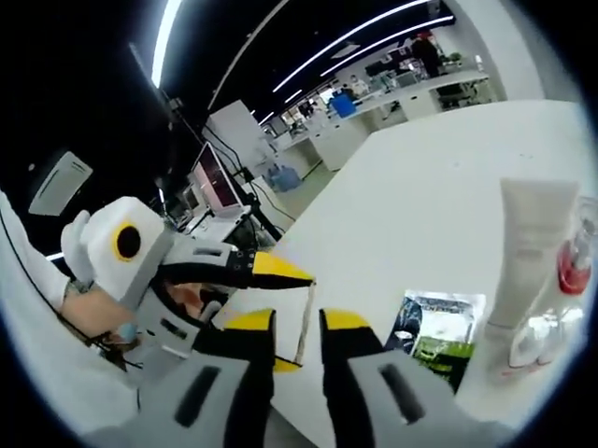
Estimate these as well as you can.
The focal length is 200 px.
| more remote of the surface at (423,298) and the surface at (211,236) | The surface at (211,236) |
| the surface at (374,116) camera distance | 8.6 ft |
| the surface at (393,106) camera range | 11.0 ft |
| the surface at (339,77) / the surface at (393,106) distance | 5.9 ft |
| foreground pick, the surface at (339,77) vs the surface at (386,96) | The surface at (386,96) |
| viewer distance to the surface at (391,77) | 9.7 ft |
